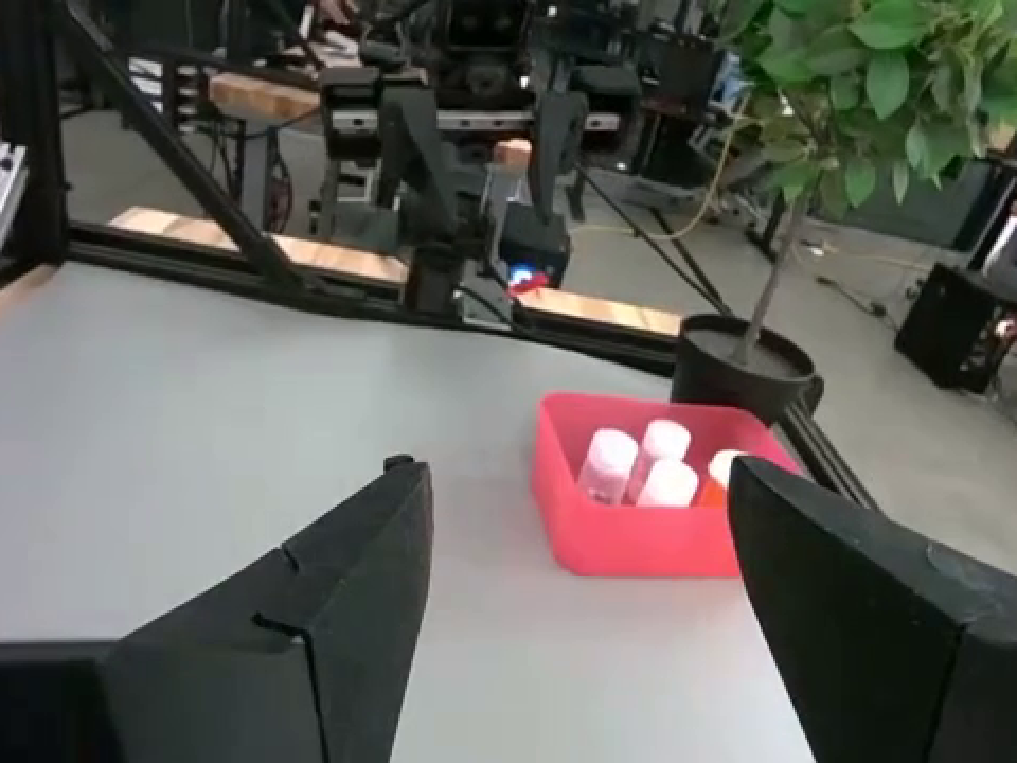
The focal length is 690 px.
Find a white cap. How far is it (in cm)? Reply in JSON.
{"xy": [670, 486], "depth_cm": 45.1}
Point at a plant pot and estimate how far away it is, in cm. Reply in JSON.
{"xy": [759, 388], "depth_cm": 53.7}
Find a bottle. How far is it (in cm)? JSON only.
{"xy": [609, 463], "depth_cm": 46.4}
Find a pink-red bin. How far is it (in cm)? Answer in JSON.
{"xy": [613, 541], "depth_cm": 42.1}
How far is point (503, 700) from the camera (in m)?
0.349
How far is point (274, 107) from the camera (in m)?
1.587
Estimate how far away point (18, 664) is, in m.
0.035
